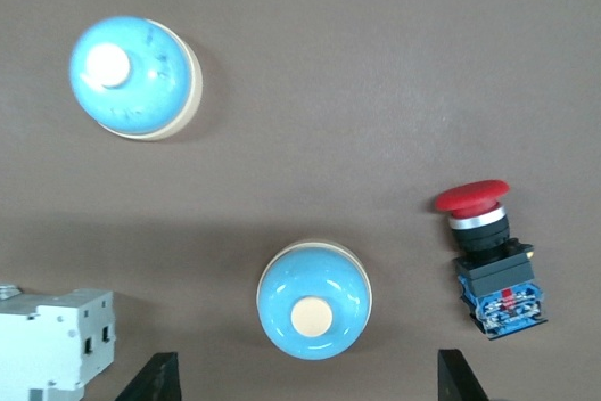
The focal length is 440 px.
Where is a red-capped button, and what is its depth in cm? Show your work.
Pixel: (472, 199)
Opposite edges: (436, 209), (507, 191)
Size in pixels = sqrt((507 - 436)^2 + (209 - 191)^2) = 73 px
Physical size: about 3.7 cm
Distance from the camera = focal length * physical size / size in pixels = 440 * 3.7 / 73 = 22.3 cm
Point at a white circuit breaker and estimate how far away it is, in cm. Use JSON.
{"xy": [36, 345], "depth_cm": 21.8}
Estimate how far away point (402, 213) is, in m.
0.25
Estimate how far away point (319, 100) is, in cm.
24.7
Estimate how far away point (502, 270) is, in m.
0.22
